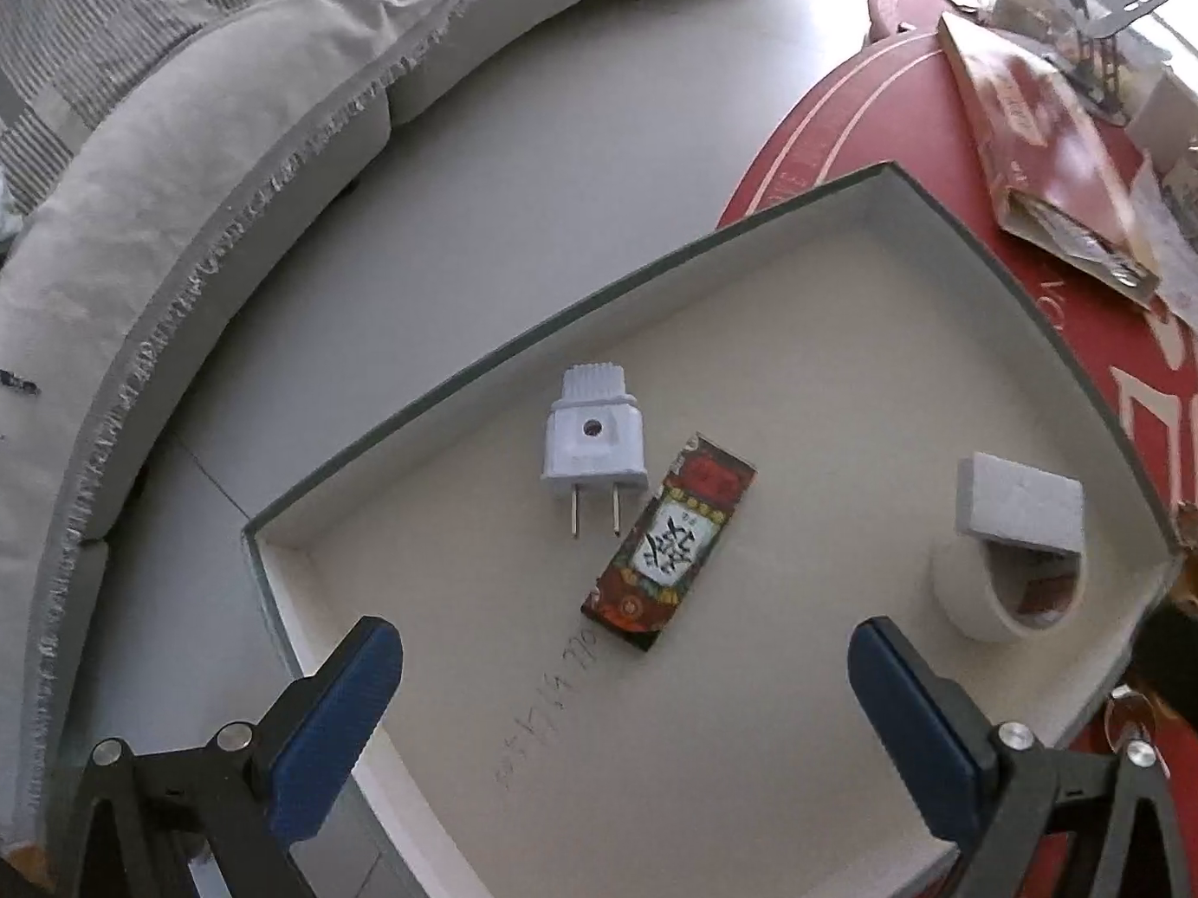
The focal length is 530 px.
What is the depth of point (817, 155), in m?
0.222
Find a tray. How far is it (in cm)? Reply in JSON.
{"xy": [682, 819], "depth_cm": 14.0}
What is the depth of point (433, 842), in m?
0.133
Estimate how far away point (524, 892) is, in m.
0.134
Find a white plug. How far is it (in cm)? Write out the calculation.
Pixel: (595, 444)
Edge pixels: (545, 454), (644, 446)
Span in the image = √((644 - 545)² + (454 - 446)²) = 99 px
Real span ≈ 3.0 cm
Distance = focal length × real span / span in the image = 530 × 3.0 / 99 = 16.1 cm
